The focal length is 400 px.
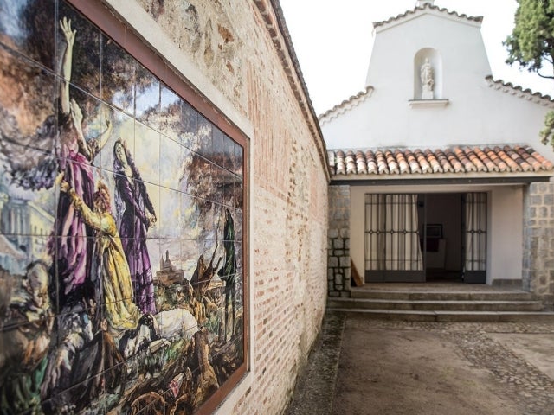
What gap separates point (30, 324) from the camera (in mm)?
847

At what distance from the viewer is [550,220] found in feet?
28.7

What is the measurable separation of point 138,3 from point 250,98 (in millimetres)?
1358

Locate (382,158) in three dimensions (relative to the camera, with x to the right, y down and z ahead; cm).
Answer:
(267, -124, 1012)

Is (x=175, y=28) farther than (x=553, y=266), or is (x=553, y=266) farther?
(x=553, y=266)

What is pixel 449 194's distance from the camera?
1336cm

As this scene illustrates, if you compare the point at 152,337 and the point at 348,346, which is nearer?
the point at 152,337

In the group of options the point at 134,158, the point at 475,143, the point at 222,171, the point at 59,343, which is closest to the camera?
the point at 59,343

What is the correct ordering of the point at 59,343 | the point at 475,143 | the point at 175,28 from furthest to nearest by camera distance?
the point at 475,143, the point at 175,28, the point at 59,343

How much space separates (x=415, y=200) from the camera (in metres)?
10.7

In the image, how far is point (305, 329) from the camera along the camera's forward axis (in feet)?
17.5

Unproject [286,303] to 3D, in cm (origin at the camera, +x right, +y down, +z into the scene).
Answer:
(9, 92, 388)

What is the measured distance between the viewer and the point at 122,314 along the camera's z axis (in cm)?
116

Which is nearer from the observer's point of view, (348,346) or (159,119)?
(159,119)

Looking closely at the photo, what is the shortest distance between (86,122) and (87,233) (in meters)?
0.28

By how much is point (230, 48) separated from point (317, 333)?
550 cm

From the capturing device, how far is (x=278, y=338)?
3.46 meters

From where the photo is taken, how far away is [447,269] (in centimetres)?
1425

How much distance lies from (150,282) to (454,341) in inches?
278

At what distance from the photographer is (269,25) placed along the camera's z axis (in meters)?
2.94

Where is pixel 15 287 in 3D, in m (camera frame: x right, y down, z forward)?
(-0.52, 0.16, 0.81)

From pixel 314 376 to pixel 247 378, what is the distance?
118 inches

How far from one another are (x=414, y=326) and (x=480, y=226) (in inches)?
164
